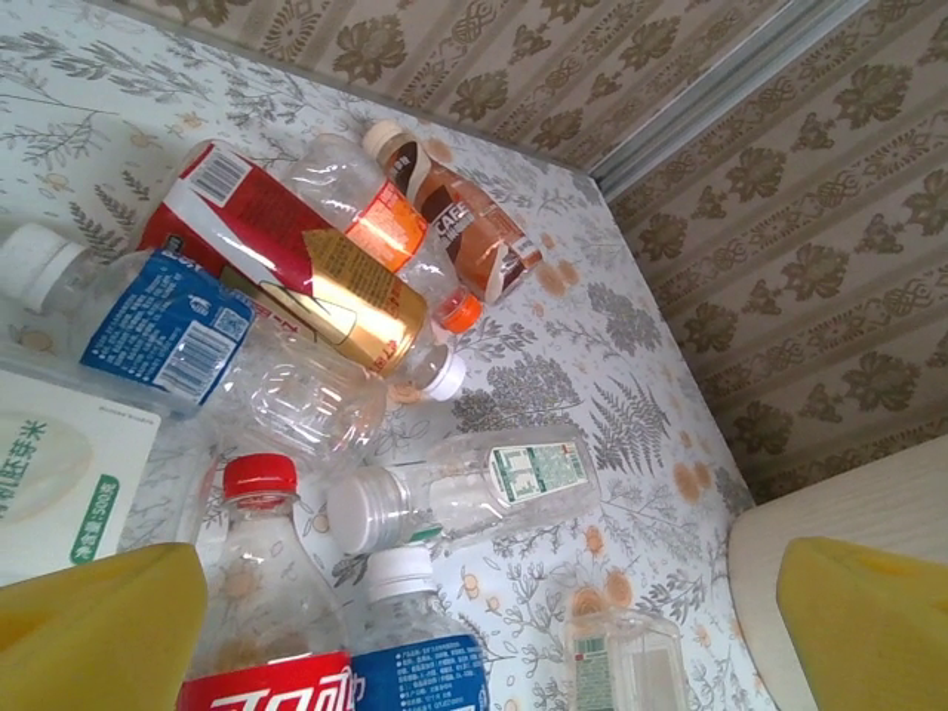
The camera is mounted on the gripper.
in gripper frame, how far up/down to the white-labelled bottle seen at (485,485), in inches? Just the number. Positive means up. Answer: -4.7
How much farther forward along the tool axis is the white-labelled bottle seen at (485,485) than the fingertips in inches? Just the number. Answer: 6.8
